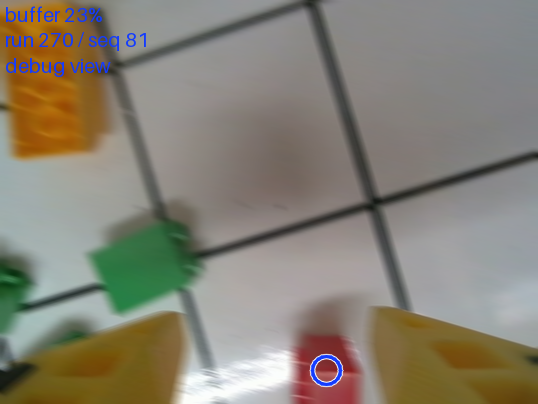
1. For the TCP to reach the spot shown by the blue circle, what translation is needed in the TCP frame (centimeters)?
right: 2.1 cm; down: 4.6 cm; forward: 2.1 cm
